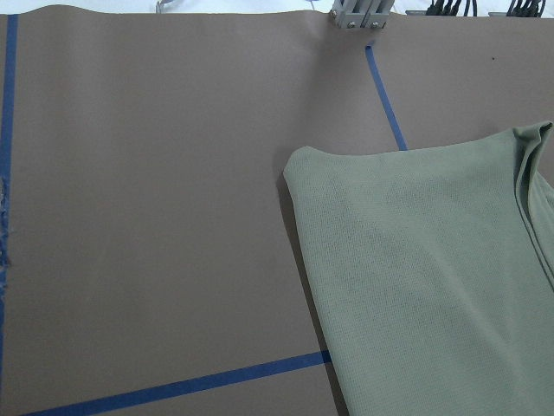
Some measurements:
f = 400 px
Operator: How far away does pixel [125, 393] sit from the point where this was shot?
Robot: Roughly 11.9 inches.
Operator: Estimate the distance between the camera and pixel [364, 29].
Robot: Roughly 20.4 inches.
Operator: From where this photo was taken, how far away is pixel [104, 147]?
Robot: Roughly 15.1 inches.
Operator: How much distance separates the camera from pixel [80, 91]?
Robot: Roughly 15.8 inches.
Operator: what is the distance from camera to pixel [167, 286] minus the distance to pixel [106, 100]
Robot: Roughly -2.5 inches.
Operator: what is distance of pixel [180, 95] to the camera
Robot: Roughly 16.7 inches.
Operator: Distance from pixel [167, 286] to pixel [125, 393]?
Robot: Roughly 3.4 inches.
